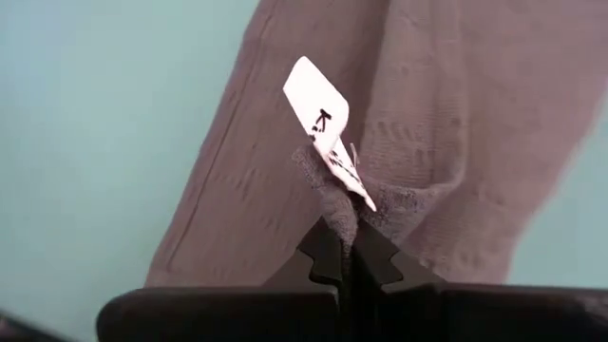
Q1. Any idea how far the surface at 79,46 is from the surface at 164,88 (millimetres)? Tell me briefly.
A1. 76 millimetres or so.

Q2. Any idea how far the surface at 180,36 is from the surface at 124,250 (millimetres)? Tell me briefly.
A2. 169 millimetres or so.

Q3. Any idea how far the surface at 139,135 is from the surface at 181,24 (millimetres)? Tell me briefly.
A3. 97 millimetres or so.

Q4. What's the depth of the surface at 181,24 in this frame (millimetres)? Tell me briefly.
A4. Approximately 248 millimetres.

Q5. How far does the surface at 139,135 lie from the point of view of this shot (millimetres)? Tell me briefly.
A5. Estimated at 230 millimetres.

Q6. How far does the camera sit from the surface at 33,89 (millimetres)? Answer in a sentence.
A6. I'd say 230 millimetres.

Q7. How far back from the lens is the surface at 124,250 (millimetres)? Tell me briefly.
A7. 215 millimetres or so.

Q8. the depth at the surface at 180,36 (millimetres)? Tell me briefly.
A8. 246 millimetres from the camera.

